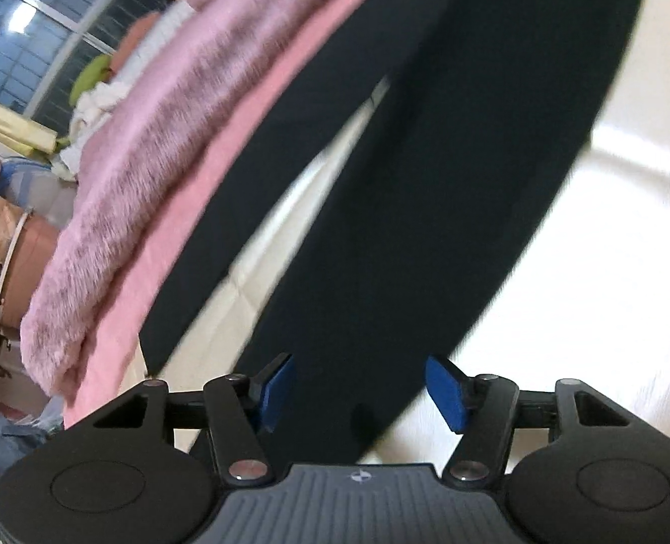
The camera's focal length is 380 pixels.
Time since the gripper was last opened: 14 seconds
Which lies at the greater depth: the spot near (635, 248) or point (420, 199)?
point (420, 199)
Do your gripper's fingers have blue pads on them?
Yes, both fingers have blue pads.
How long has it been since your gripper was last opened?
14 seconds
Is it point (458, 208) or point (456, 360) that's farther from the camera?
point (458, 208)
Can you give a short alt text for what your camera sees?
A black gripper with open fingers over dark cloth on a pale, shiny surface, with fuzzy pink fabric to the left.
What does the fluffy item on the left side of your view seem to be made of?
It seems to be made of a soft, furry plush fabric.
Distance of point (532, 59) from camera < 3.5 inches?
no
